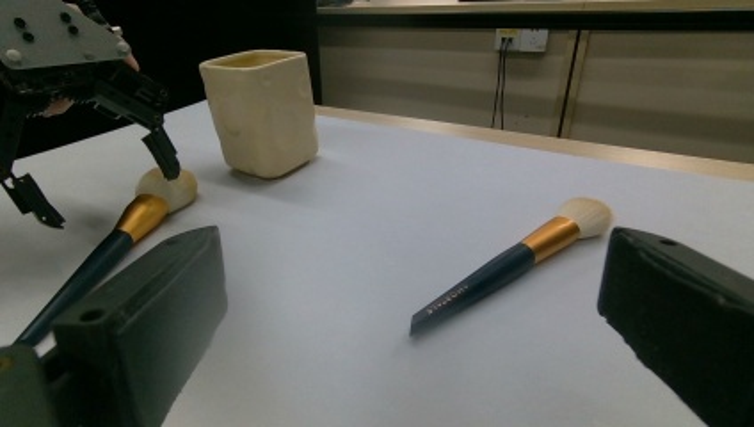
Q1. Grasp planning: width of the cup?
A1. Roughly 0.098 metres

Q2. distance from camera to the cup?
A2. Roughly 0.344 metres

